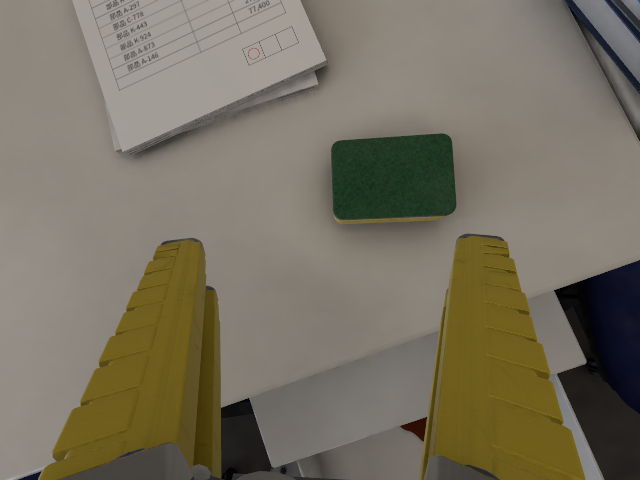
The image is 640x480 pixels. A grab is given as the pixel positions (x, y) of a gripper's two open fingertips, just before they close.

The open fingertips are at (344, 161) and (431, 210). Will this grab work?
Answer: No

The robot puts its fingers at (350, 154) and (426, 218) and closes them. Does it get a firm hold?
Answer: No

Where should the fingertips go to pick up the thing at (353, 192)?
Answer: [[376, 136], [391, 236]]

